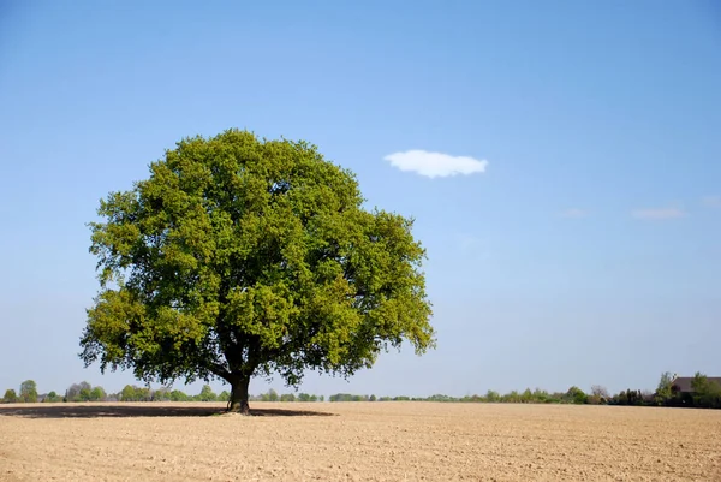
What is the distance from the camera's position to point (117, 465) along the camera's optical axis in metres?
19.1

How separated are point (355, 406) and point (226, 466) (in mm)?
56693

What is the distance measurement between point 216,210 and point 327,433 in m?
15.9

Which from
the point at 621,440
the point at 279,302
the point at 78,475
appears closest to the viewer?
the point at 78,475

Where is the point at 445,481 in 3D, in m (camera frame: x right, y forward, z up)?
(1.89, 16.31, -5.36)

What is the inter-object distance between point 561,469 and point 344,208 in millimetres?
27641

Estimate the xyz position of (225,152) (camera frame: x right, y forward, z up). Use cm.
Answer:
(-774, 4191, 509)

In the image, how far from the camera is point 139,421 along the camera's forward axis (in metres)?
37.1

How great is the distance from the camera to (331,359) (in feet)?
127

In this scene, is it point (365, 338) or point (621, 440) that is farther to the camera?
point (365, 338)

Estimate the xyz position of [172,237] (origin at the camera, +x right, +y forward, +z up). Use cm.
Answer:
(-996, 3875, 19)

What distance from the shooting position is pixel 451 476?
17.1m

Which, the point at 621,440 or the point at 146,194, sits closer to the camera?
the point at 621,440

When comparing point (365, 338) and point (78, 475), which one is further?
point (365, 338)

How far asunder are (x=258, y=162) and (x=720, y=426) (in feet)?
93.3

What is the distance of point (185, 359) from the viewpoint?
1619 inches

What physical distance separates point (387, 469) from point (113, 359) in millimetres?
25199

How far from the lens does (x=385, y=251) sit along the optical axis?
41250 mm

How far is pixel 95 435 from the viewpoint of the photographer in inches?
1098

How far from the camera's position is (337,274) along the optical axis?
3988 cm

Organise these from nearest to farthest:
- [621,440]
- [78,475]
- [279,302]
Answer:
1. [78,475]
2. [621,440]
3. [279,302]

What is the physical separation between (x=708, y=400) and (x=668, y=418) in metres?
34.8

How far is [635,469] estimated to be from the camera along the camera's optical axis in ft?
61.6
